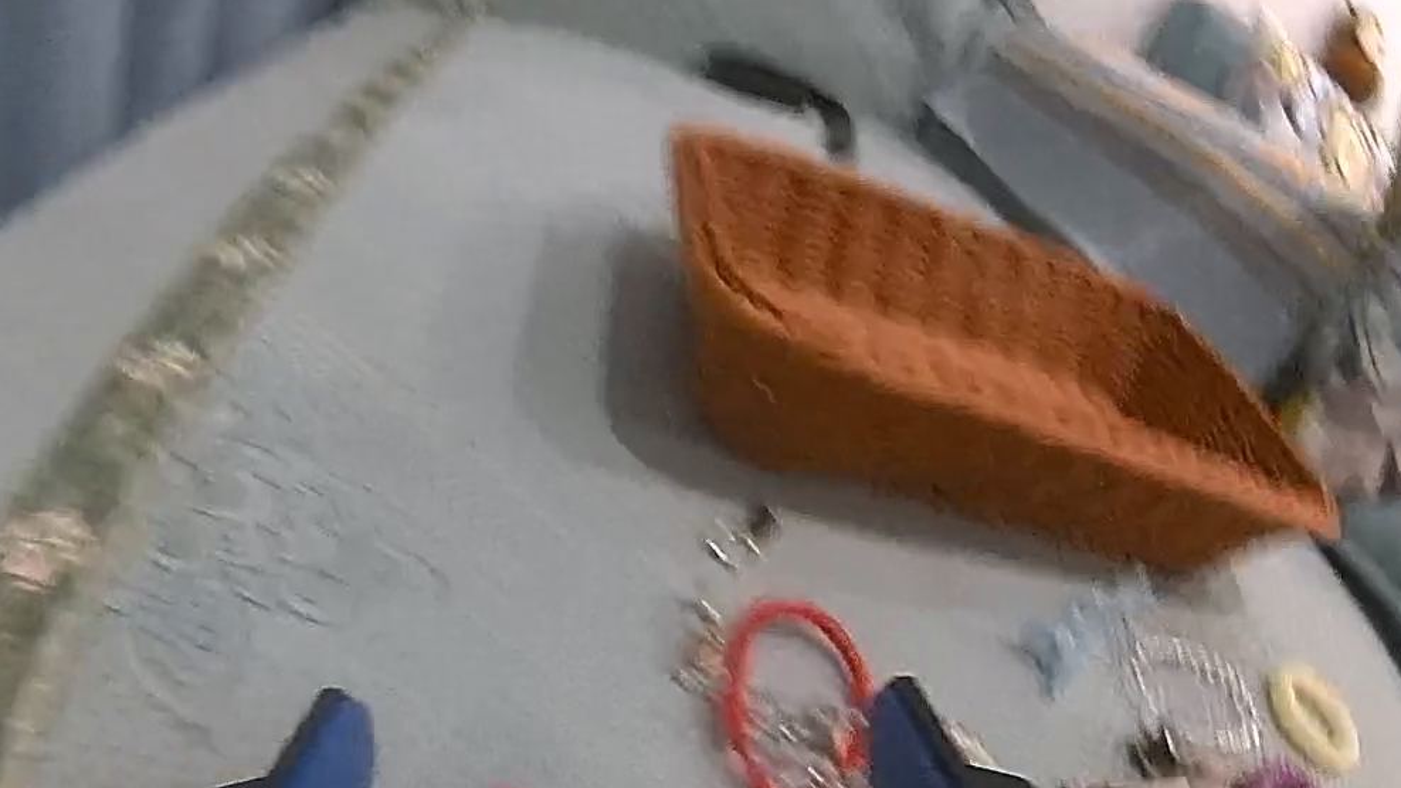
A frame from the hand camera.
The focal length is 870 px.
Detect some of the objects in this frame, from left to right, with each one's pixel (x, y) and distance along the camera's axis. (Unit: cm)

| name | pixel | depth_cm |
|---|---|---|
| brown wicker basket | [847, 325] | 37.8 |
| silver chain jewelry | [1190, 698] | 25.0 |
| floral cushion | [1288, 95] | 96.2 |
| yellow hair tie | [1310, 716] | 26.5 |

